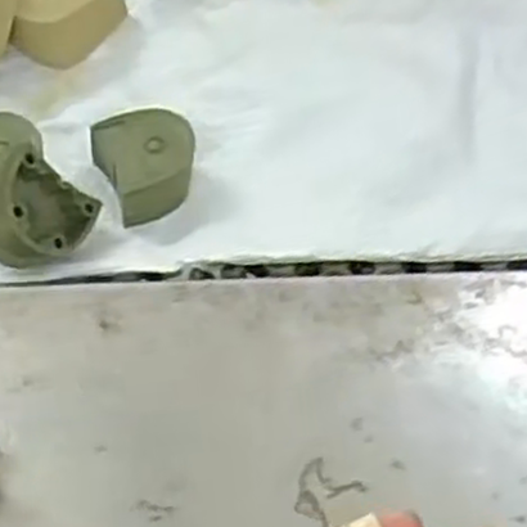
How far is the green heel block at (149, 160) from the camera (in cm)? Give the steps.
Edge pixels: (143, 108), (143, 224)
Real size: about 5.2 cm
Size in the image = 224 - 108 = 116 px
Focal length: about 950 px
Depth = focal length * real size / size in the image = 950 * 5.2 / 116 = 42.6 cm
